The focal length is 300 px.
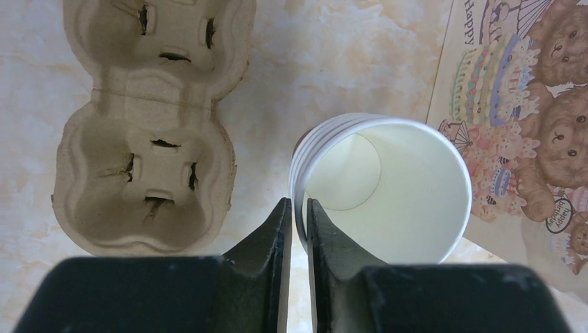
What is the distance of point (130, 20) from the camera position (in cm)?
19.8

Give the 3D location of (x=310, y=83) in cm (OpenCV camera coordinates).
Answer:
(1.0, -7.4, 26.9)

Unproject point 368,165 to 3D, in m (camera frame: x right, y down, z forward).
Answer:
(0.054, -0.001, 0.233)

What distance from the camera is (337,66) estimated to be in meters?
0.269

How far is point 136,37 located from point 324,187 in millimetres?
172

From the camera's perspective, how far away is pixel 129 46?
0.204 metres

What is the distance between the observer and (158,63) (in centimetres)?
19.8

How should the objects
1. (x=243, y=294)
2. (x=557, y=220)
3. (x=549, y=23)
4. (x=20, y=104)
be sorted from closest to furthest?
(x=243, y=294), (x=557, y=220), (x=549, y=23), (x=20, y=104)

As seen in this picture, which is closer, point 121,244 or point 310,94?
point 121,244

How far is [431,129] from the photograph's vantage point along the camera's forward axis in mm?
142

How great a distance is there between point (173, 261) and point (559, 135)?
210 mm

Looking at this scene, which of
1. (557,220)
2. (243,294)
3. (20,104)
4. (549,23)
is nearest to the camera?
(243,294)

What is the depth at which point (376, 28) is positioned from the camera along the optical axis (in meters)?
0.268

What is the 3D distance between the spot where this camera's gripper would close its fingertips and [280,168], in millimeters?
132

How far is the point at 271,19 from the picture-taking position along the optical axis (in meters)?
0.254

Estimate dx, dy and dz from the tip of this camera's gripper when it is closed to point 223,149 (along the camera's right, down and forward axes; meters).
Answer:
(-0.050, -0.031, 0.048)

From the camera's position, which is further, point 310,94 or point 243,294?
point 310,94

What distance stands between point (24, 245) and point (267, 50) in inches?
10.73

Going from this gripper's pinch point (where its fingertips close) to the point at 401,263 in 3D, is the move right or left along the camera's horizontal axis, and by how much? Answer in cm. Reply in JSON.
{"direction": "right", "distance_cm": 5.7}

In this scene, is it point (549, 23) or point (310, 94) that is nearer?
point (549, 23)

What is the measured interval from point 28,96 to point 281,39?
0.690 ft

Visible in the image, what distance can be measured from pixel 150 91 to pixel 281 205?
0.118m

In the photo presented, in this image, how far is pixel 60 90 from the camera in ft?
0.793

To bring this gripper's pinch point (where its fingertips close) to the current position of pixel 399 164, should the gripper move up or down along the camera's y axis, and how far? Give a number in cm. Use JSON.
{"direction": "up", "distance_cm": 2.1}

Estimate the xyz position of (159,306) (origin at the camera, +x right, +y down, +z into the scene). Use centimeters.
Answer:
(-1.4, 1.4, 3.0)

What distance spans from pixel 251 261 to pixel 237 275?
3.5 centimetres

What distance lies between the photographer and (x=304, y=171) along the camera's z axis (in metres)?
0.144
